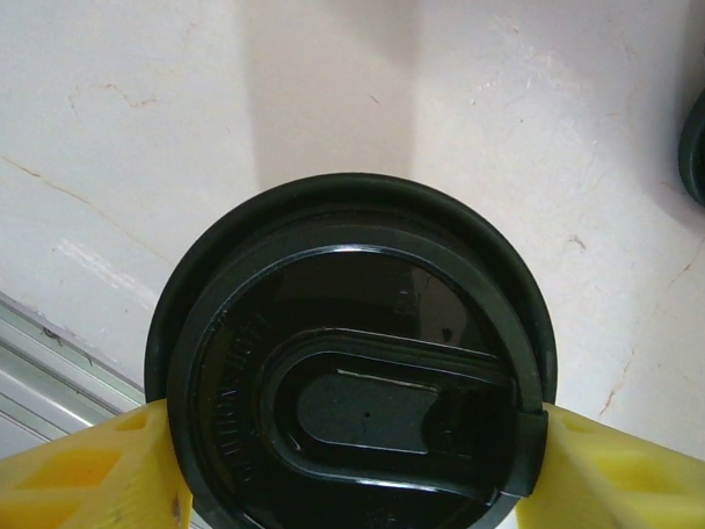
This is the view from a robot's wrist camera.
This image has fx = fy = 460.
Of pixel (681, 486) and pixel (22, 110), the lower depth value goes to pixel (681, 486).
Pixel (17, 310) has a depth from the camera of 8.0 inches.
From the camera's viewpoint, the closer of pixel (136, 473) and pixel (238, 200) is pixel (136, 473).
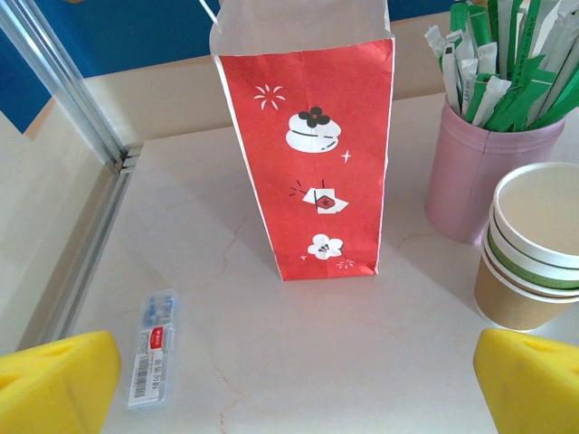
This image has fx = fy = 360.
Of pixel (480, 403) and pixel (49, 179), the lower depth value goes to pixel (480, 403).
Pixel (166, 178) has a depth from the camera of 22.6 inches.
From the camera's viewpoint, the closer of pixel (92, 239) and pixel (300, 397) is pixel (300, 397).
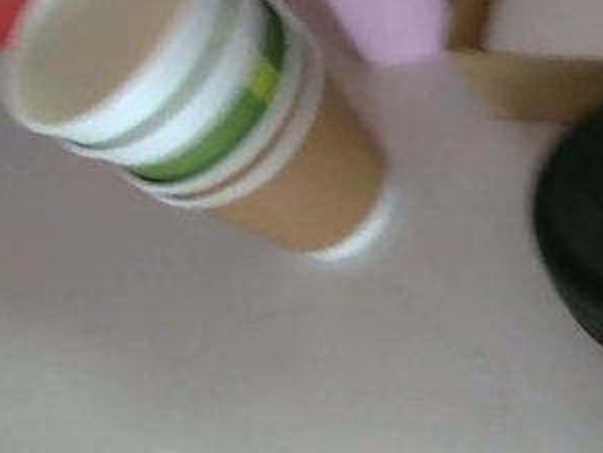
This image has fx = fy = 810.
Of pixel (367, 285) and pixel (587, 371), the lower depth value goes to pixel (587, 371).
Pixel (431, 62) has a depth from the camera of 15.3 inches.
